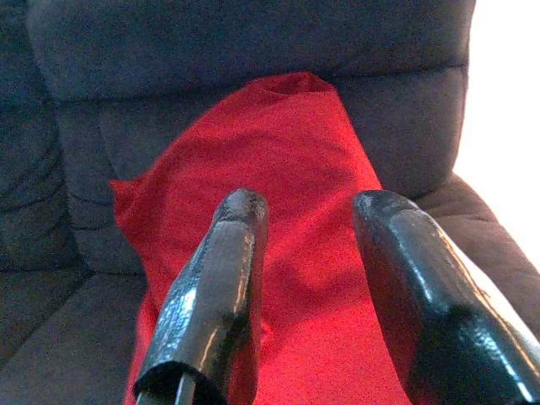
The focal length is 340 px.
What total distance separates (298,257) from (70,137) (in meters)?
0.452

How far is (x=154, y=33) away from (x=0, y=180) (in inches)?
15.11

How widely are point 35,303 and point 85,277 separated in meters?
0.081

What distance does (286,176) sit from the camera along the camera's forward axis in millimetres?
394

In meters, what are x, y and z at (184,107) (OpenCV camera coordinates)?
(-0.126, -0.134, 0.502)

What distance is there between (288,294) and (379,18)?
0.354 m

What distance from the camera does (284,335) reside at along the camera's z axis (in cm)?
30.5

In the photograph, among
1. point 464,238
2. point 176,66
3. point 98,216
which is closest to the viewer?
point 464,238

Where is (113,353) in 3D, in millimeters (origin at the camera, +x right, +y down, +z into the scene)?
(-204, 203, 445)

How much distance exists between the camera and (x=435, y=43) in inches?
17.43

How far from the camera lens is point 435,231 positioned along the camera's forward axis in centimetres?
6.8

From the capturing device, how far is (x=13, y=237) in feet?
2.000

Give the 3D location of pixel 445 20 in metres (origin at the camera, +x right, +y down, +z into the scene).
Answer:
(0.222, -0.226, 0.433)

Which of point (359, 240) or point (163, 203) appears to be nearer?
point (359, 240)

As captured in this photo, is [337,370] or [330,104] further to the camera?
[330,104]

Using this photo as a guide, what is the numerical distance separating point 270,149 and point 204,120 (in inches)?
4.30

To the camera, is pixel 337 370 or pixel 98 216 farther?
pixel 98 216

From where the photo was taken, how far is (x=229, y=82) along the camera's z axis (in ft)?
1.584

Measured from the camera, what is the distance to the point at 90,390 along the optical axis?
1.332 feet

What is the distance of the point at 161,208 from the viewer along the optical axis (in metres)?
0.473

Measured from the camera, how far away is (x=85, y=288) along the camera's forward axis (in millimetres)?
581

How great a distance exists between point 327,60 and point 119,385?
0.481 m

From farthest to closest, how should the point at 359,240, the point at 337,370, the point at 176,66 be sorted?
the point at 176,66, the point at 337,370, the point at 359,240
